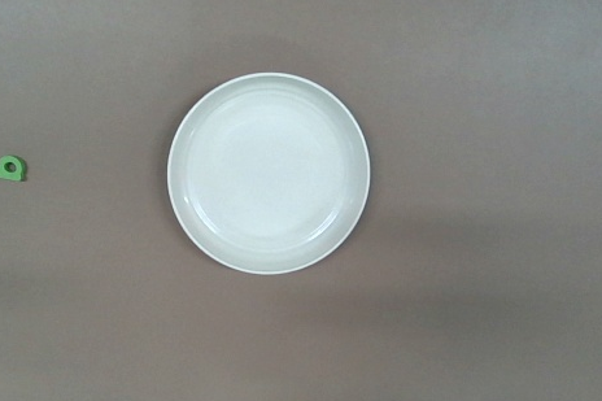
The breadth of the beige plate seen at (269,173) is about 19.9 centimeters.
